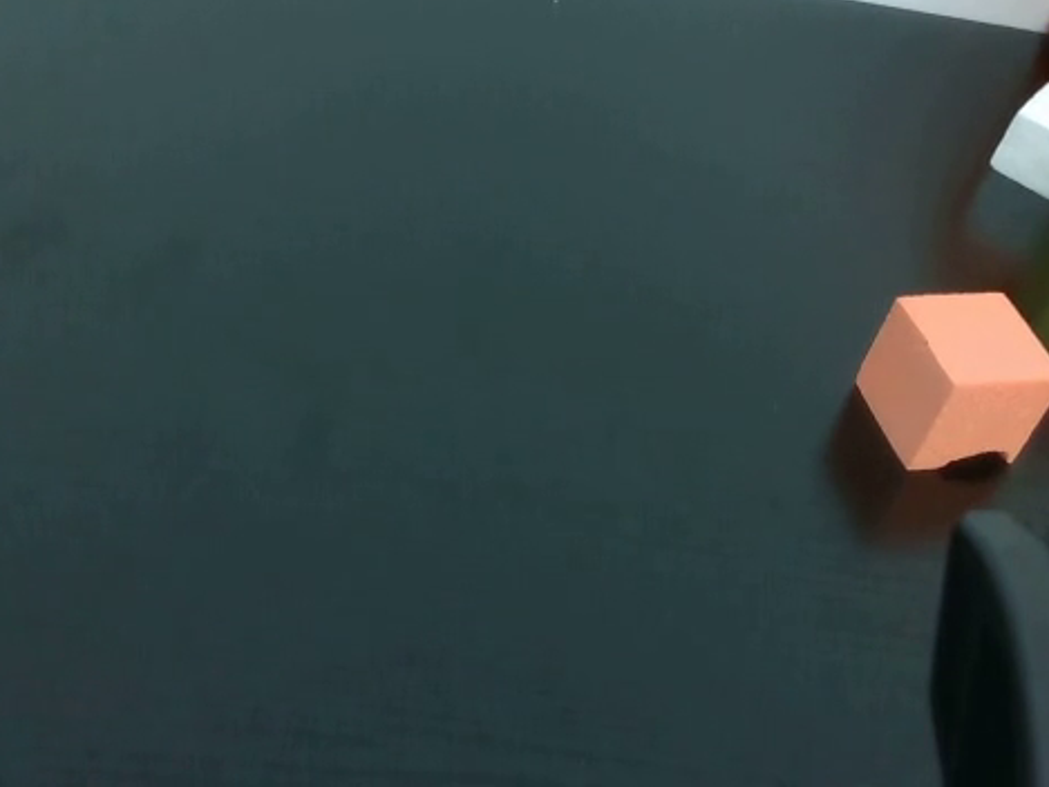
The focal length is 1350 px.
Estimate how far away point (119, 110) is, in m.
0.468
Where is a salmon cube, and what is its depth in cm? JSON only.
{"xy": [956, 376], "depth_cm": 38.7}
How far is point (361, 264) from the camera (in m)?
0.430
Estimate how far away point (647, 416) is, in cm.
40.3
